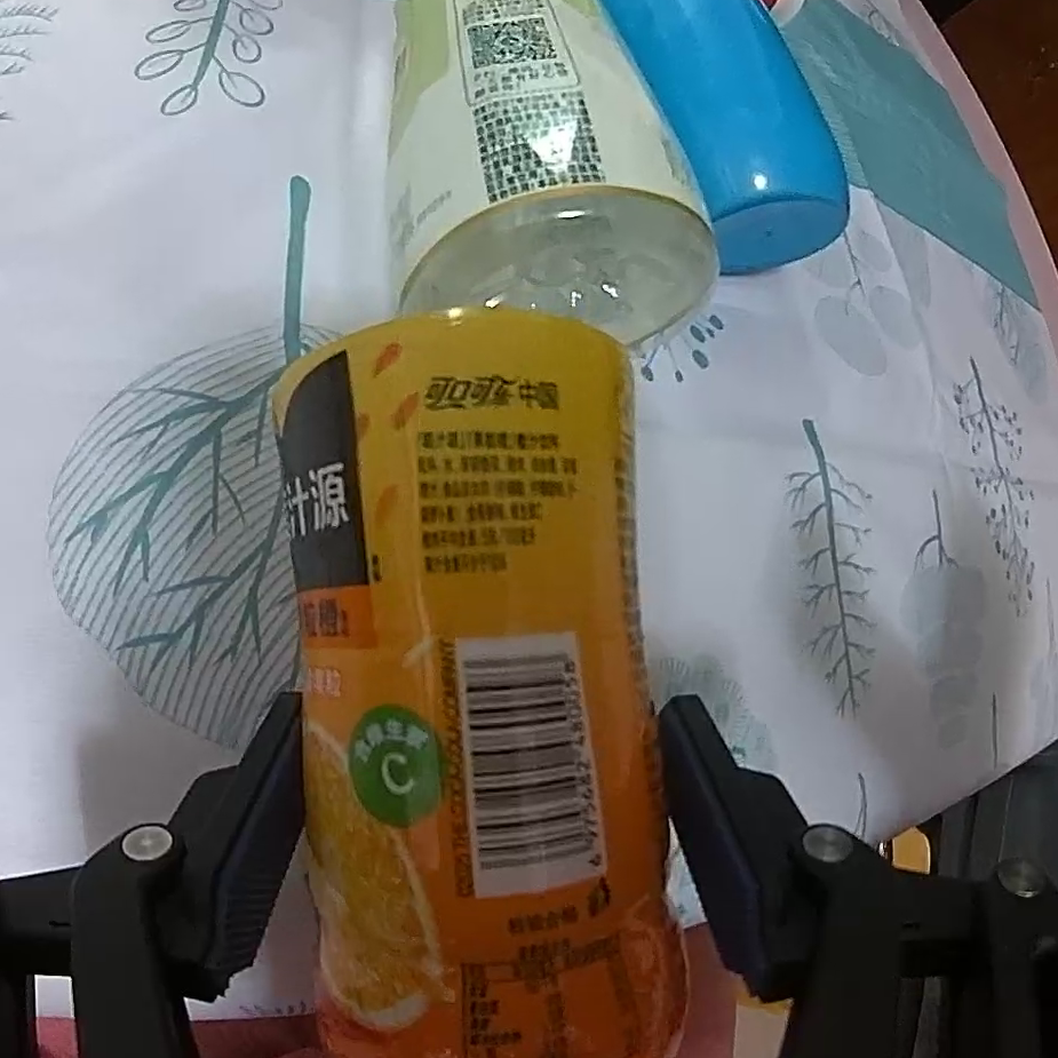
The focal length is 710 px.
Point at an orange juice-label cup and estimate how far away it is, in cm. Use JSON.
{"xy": [500, 949], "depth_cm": 8.2}
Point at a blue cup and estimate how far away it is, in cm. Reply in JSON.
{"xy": [723, 77], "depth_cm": 17.4}
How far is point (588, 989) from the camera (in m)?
0.082
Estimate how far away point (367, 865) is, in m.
0.088
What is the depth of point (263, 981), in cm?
12.5
